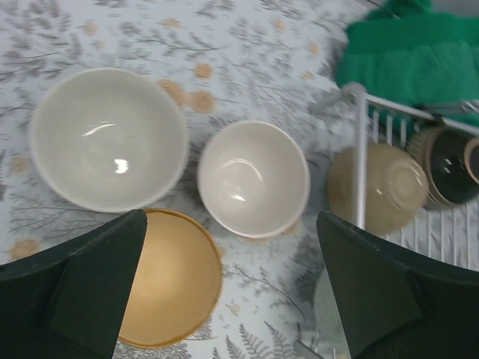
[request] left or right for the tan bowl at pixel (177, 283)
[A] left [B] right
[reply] A
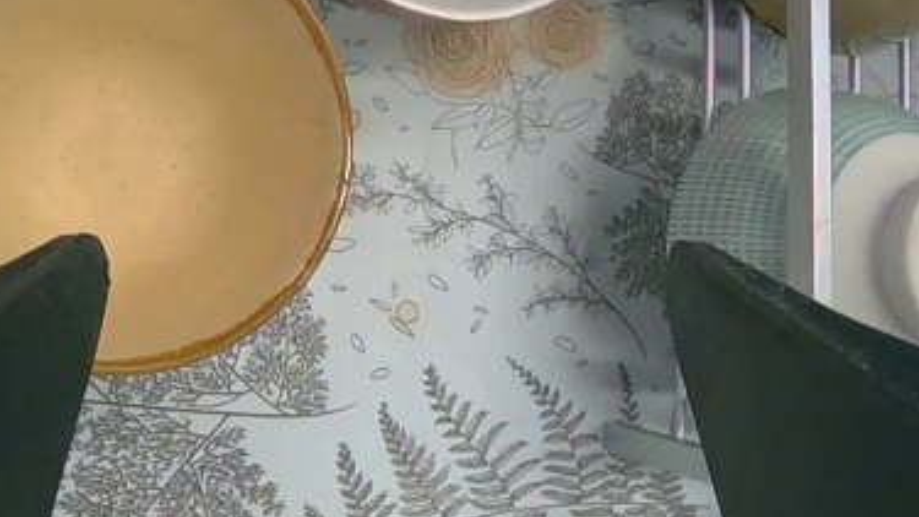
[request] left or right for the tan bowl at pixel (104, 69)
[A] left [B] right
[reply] A
